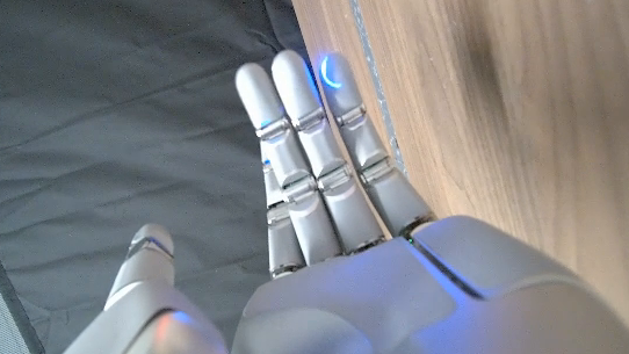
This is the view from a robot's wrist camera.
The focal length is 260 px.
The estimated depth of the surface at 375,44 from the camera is 27.8 cm.
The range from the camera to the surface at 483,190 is 19.7 cm.
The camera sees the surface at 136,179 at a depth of 54.0 cm.
